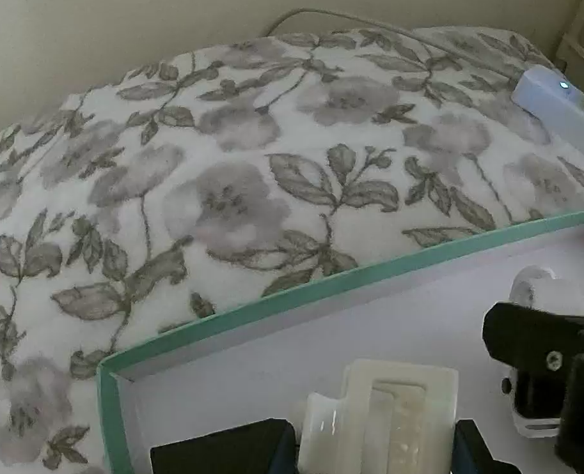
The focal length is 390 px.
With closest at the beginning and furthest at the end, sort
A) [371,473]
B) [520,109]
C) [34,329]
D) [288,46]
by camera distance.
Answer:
1. [371,473]
2. [34,329]
3. [520,109]
4. [288,46]

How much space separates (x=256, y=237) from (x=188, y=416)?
10.0 cm

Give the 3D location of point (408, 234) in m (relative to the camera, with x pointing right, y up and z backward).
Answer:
(0.064, 0.002, -0.214)

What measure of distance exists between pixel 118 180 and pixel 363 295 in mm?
186

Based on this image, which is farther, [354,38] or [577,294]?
[354,38]

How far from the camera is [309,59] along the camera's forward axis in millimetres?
320

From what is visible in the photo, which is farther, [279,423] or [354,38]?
[354,38]

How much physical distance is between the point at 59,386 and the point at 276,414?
0.125m

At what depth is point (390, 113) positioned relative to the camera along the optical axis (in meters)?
0.273

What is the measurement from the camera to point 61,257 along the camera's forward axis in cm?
22.6

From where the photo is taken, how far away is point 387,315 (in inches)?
7.21

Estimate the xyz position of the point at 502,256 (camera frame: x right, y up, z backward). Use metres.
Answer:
(0.114, -0.007, -0.194)

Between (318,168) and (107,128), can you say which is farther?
(107,128)

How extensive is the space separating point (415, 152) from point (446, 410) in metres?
0.187

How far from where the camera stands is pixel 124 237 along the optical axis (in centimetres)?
22.7

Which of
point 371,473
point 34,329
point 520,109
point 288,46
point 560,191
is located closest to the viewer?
point 371,473

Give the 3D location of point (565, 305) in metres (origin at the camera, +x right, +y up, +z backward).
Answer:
(0.091, -0.019, -0.108)

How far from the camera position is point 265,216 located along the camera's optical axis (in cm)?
22.5

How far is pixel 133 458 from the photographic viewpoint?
5.67 inches

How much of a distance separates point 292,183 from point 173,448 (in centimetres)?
16.3

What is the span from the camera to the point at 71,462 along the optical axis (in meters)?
0.157

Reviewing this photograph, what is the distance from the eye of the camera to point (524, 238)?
0.187 m

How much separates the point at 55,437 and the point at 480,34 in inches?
19.63
